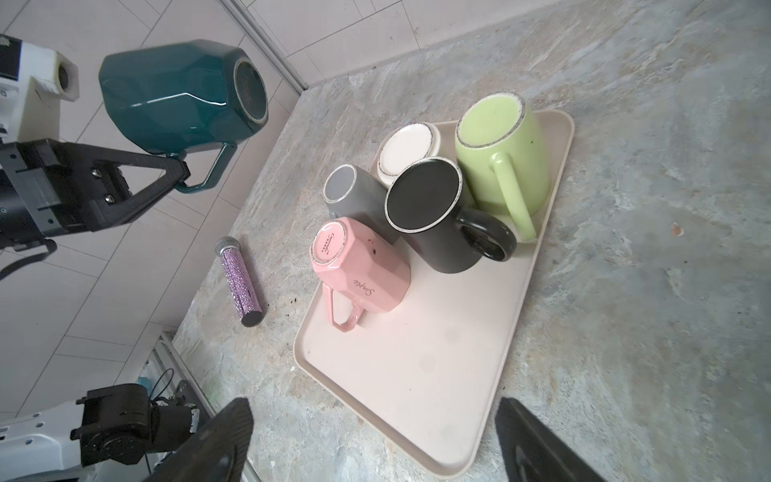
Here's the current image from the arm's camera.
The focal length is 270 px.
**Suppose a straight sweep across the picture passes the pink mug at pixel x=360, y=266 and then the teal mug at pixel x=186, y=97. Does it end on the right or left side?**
left

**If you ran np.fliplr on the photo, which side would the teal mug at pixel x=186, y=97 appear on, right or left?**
right

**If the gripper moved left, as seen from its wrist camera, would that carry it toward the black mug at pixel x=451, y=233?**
no

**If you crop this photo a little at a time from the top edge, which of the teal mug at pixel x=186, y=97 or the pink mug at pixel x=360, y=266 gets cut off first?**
the teal mug

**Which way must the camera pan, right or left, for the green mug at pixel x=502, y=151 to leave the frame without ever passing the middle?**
left

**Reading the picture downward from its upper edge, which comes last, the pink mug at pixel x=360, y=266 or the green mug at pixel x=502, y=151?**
the pink mug

